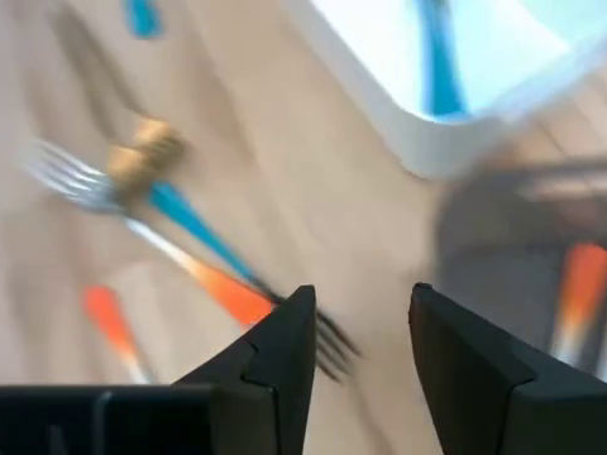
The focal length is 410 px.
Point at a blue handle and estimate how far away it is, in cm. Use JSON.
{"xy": [167, 200], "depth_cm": 26.5}
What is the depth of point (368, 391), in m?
0.213
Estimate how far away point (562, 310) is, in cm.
20.9
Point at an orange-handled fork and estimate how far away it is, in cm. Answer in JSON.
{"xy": [588, 260], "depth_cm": 21.3}
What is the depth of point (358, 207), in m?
0.243
